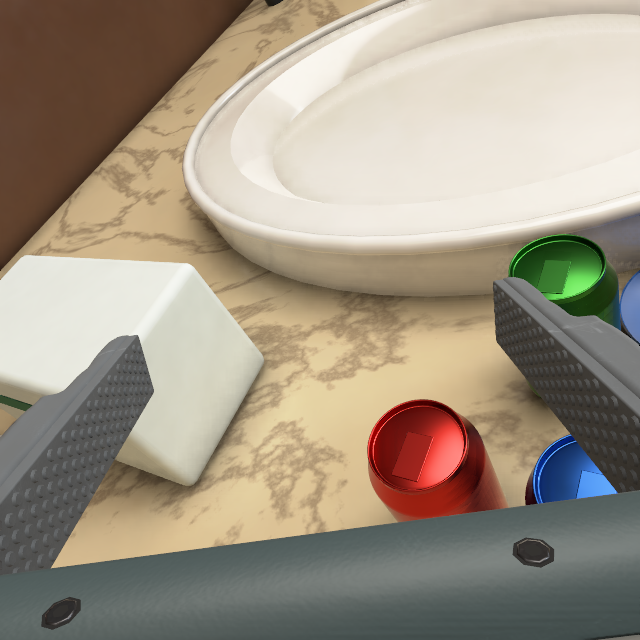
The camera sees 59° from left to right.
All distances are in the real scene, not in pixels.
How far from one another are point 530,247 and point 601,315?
5.6cm

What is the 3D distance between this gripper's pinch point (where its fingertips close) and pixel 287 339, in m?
0.312

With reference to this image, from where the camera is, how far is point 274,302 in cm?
56.1

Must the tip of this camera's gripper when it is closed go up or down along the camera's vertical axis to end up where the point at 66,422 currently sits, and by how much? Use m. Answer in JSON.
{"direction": "down", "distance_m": 0.020}

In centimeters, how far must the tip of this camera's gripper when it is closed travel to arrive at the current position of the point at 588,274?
17.3

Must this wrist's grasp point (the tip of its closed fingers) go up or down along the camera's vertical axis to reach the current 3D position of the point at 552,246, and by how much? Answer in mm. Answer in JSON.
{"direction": "up", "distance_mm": 48}

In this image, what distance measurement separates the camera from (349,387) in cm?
45.4

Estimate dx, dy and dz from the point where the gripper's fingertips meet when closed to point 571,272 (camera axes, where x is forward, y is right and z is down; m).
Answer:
(0.097, 0.137, -0.032)

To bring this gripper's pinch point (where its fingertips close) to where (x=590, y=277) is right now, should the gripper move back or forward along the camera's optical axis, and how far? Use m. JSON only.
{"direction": "forward", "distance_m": 0.090}

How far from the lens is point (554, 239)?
32.5 centimetres

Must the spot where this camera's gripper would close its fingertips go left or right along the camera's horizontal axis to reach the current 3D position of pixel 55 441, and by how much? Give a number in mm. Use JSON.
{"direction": "left", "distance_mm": 65}

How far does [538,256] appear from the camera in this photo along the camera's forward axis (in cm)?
32.2

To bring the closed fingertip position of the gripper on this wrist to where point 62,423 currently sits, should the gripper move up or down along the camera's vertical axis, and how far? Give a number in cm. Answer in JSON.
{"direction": "down", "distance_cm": 2.0}

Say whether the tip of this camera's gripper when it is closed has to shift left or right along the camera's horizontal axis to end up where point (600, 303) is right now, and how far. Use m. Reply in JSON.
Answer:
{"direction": "right", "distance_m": 0.148}

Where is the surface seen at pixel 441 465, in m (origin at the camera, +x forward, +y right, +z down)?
(0.264, 0.057, 0.068)

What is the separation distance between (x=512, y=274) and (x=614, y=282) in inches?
2.05

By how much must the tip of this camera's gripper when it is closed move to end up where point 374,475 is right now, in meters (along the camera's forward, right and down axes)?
(0.069, 0.027, 0.070)

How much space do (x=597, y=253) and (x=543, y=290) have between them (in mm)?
37

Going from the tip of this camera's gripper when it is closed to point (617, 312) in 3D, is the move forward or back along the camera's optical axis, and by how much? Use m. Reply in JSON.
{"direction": "forward", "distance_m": 0.104}

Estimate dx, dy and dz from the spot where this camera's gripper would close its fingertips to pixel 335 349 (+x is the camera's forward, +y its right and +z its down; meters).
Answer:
(0.279, 0.014, 0.019)
